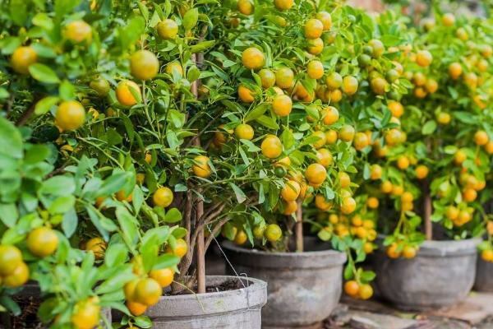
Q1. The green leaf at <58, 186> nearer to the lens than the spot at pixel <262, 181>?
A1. Yep.

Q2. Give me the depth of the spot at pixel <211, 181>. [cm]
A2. That's 173 centimetres.

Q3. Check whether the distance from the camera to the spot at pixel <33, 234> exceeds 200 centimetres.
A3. Nope.

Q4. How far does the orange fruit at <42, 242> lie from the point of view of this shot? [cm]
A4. I'd estimate 134 centimetres.

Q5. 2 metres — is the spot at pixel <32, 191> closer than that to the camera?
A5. Yep.

